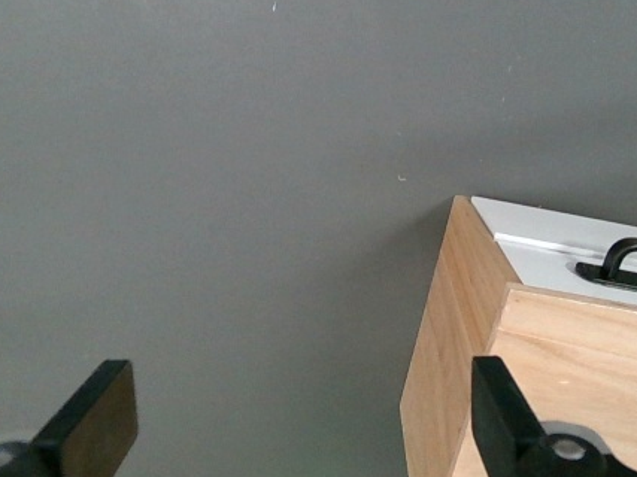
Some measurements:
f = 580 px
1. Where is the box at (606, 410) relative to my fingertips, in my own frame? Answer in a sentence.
Shift 19.7cm to the right, 12.3cm down and 23.1cm forward.
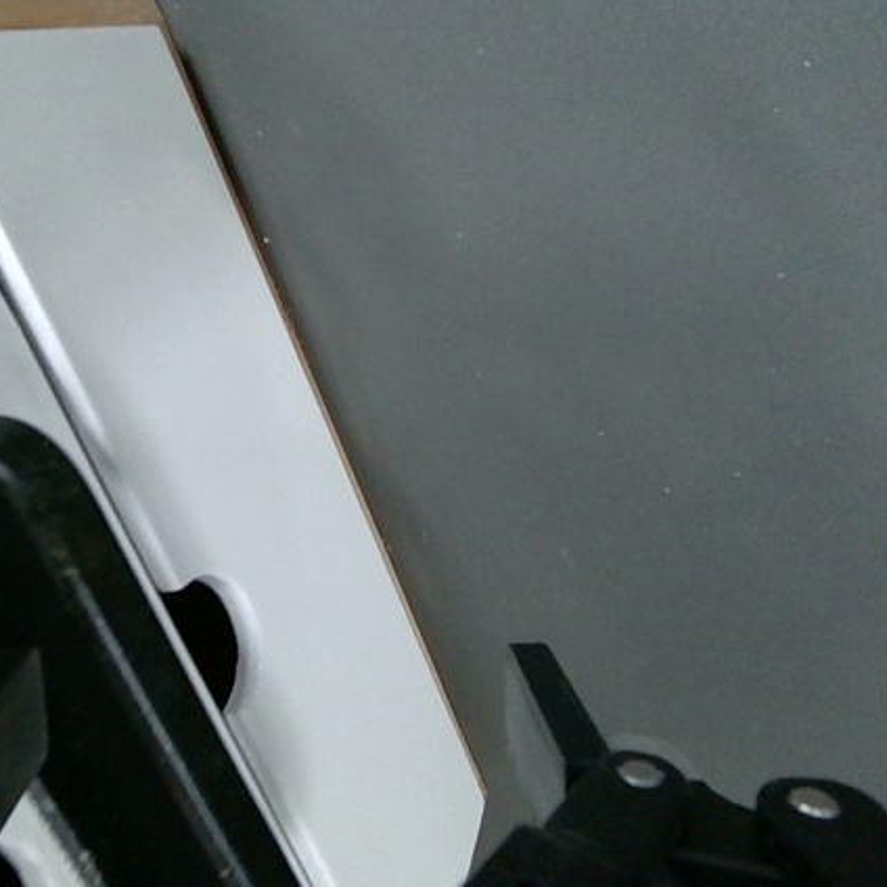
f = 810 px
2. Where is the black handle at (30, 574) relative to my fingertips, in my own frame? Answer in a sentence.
Shift 4.5cm to the left, 3.0cm up and 1.2cm back.
